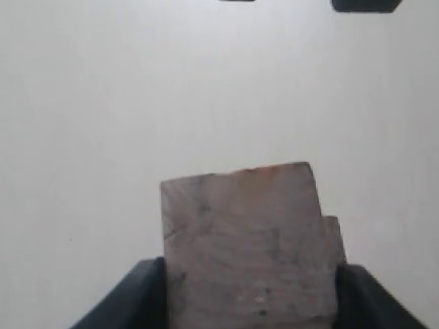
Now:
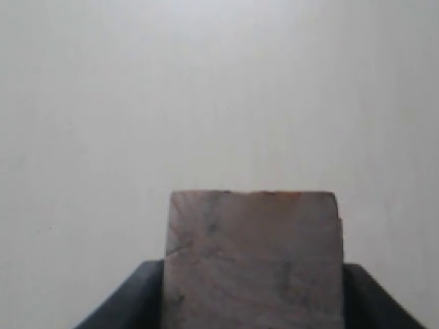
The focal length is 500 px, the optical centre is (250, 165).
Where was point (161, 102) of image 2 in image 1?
[183, 116]
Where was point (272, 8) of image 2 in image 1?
[289, 26]
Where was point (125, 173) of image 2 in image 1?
[150, 183]
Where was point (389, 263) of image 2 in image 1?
[400, 270]
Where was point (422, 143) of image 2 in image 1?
[433, 154]
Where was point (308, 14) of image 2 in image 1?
[323, 32]
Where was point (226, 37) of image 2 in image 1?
[245, 54]
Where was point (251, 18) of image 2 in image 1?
[268, 36]
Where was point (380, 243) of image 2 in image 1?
[391, 252]
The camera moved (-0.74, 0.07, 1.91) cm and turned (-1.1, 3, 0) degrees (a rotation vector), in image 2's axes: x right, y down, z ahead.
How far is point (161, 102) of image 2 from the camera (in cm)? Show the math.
Same point in image 1: (183, 116)
Lens distortion: small
Without the rotation = (183, 116) rotated by (1.1, -3, 0) degrees = (156, 106)
Parallax in x = 156 - 161 = -5 px, too small to triangulate
Depth by eye ~ 39.0 cm
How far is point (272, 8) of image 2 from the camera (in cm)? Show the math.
Same point in image 1: (289, 26)
Lens distortion: small
Without the rotation = (289, 26) rotated by (1.1, -3, 0) degrees = (263, 16)
Parallax in x = 263 - 272 = -9 px, too small to triangulate
Depth by eye ~ 42.2 cm
